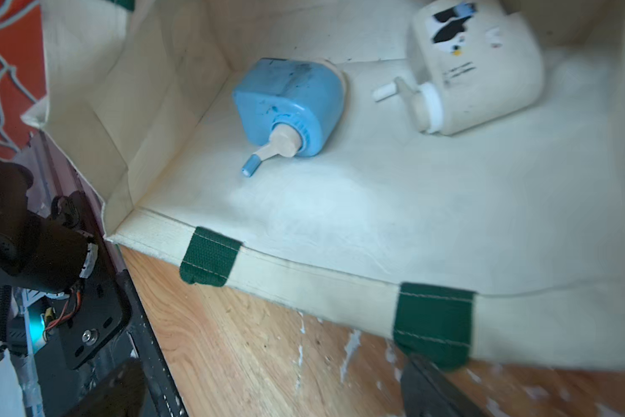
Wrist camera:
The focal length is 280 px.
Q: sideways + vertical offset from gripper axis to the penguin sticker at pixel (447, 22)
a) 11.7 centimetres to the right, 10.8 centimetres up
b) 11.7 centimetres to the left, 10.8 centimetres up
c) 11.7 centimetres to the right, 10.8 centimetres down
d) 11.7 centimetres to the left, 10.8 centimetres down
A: a) 11.7 centimetres to the right, 10.8 centimetres up
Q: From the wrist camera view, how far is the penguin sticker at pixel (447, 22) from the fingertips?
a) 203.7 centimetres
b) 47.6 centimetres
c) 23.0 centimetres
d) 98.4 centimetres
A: c) 23.0 centimetres
